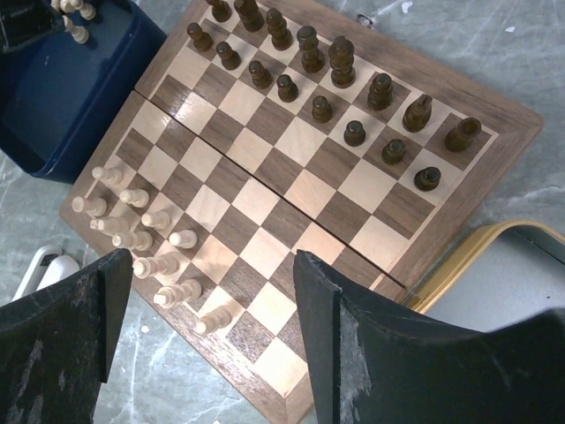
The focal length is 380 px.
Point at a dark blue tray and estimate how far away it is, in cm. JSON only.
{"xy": [41, 96], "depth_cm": 42.8}
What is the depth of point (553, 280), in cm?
25.7
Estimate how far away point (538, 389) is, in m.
0.037
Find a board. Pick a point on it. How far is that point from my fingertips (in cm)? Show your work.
Where the fingertips would meet: at (211, 258), depth ≈ 14.9 cm
Board: at (252, 230), depth ≈ 30.9 cm
Ahead = object depth - fingertip depth = 30.9 - 14.9 = 16.0 cm
Right of the fingertips ≈ 2.6 cm
Down from the fingertips ≈ -0.3 cm
Straight-line distance = √(ahead² + right² + down²) = √(16.0² + 2.6² + (-0.3)²) = 16.2 cm
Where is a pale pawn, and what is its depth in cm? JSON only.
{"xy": [132, 238], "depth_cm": 31.5}
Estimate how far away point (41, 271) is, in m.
0.385
